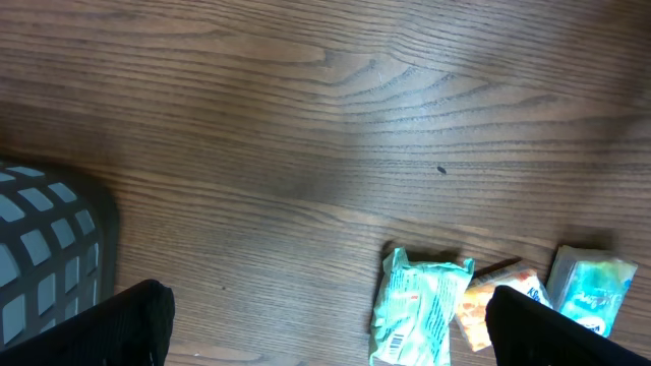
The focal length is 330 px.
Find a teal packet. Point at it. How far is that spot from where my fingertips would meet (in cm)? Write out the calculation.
Where the fingertips would meet: pixel (323, 301), depth ≈ 9.5 cm
Teal packet: pixel (423, 286), depth ≈ 26.8 cm
Ahead = object depth - fingertip depth = 26.8 - 9.5 = 17.3 cm
Right of the fingertips ≈ 8.0 cm
Down from the fingertips ≈ 4.9 cm
Distance = √(ahead² + right² + down²) = √(17.3² + 8.0² + 4.9²) = 19.7 cm
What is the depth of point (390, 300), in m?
0.275
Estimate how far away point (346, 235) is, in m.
0.288
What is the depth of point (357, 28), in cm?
24.8
